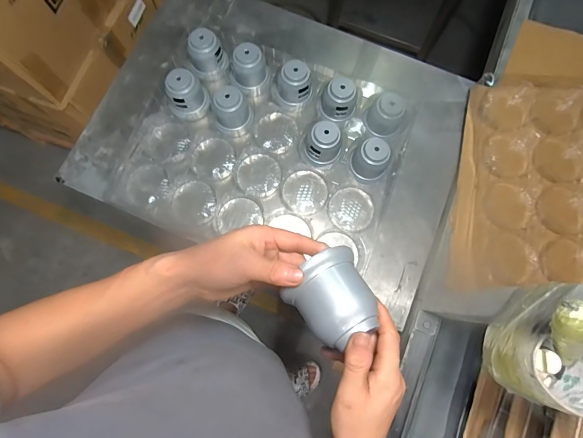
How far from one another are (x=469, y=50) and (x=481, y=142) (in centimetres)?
161.2

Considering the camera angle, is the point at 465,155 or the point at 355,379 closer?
the point at 355,379

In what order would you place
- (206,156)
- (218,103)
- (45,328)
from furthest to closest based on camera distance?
(206,156), (218,103), (45,328)

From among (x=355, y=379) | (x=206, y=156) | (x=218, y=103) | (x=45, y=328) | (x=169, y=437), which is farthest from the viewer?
(x=206, y=156)

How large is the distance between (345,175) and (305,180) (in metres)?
0.090

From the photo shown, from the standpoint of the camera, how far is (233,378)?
392mm

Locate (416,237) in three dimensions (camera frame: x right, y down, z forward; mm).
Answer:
(267, 40, 728)

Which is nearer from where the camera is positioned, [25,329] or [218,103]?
[25,329]

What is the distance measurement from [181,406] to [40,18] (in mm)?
1006

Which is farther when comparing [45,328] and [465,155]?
[465,155]

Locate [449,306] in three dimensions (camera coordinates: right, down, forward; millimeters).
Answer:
(254, 140, 545)

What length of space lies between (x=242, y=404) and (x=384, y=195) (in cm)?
52.9

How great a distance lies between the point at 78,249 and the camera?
1.642 m

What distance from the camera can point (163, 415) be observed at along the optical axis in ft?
0.924

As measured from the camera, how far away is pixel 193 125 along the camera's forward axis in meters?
0.773

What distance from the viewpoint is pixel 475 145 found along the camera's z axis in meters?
0.739

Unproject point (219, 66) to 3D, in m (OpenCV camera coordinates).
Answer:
(-0.167, -0.353, 0.785)

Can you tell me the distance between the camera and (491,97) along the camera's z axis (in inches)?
30.15

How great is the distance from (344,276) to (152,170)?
0.572 meters

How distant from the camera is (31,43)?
2.797 ft

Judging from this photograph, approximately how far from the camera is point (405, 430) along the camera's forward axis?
622 millimetres

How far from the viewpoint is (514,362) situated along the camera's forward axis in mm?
322

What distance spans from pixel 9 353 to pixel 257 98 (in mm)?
641
